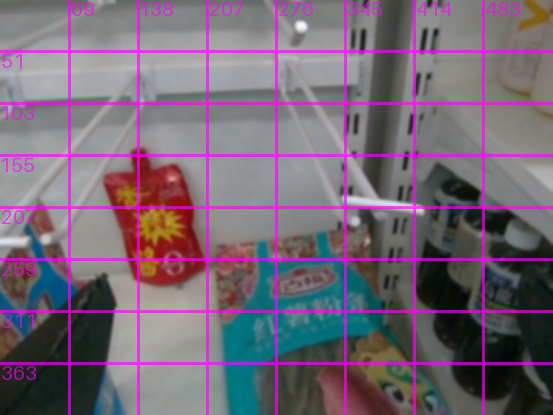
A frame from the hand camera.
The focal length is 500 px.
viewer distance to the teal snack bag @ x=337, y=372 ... 44.8 cm.
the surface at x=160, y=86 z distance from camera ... 48.8 cm.
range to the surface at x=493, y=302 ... 48.3 cm.
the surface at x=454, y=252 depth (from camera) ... 56.0 cm.
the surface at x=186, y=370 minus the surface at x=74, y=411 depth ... 43.0 cm.
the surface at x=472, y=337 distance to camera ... 52.4 cm.
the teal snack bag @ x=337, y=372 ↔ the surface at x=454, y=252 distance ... 20.8 cm.
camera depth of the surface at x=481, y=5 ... 51.7 cm.
